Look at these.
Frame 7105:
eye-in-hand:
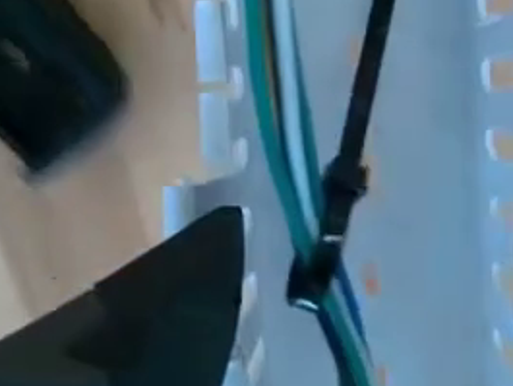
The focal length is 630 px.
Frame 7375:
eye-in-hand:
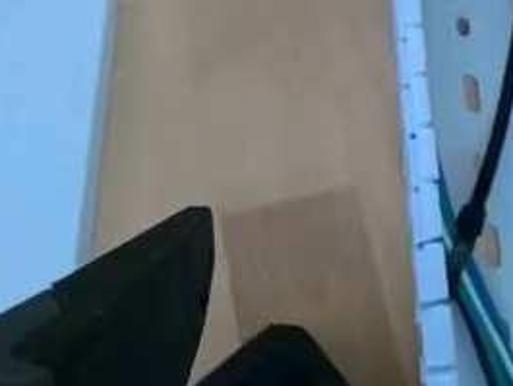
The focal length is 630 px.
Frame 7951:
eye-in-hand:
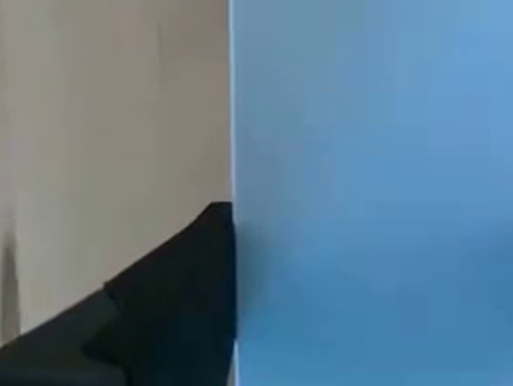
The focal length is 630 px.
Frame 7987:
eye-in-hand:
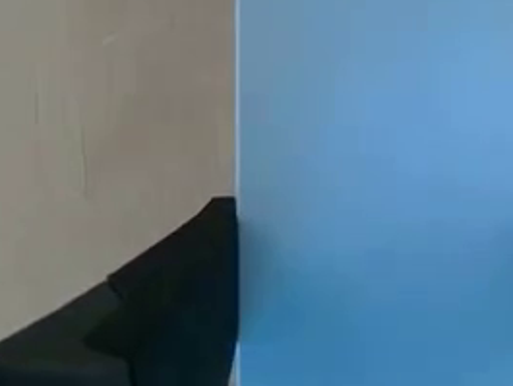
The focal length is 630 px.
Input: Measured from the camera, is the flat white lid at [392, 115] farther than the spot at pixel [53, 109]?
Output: No.
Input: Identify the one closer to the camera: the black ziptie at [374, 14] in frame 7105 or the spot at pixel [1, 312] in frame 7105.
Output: The black ziptie at [374, 14] in frame 7105.
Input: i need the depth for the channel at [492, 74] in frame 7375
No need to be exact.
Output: 198 mm.
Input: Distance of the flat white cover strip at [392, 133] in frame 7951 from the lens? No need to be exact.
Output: 89 mm.
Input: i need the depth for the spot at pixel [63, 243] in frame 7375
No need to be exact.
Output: 199 mm.
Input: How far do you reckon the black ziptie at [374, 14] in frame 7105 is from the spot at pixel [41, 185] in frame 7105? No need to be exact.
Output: 111 mm.
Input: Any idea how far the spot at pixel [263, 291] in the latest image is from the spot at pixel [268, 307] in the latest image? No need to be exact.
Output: 2 mm.
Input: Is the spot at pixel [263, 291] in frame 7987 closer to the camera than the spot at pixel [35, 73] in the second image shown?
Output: Yes.
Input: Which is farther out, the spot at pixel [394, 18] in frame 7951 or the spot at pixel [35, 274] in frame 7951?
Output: The spot at pixel [35, 274] in frame 7951.
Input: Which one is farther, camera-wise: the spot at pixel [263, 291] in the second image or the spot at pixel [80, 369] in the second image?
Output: The spot at pixel [263, 291] in the second image.
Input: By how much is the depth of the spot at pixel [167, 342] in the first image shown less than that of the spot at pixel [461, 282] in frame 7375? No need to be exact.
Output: 115 mm.
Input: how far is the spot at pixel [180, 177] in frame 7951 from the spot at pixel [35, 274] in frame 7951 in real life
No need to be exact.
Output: 47 mm.
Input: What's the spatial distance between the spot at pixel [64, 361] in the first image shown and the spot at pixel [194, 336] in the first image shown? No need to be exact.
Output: 19 mm.
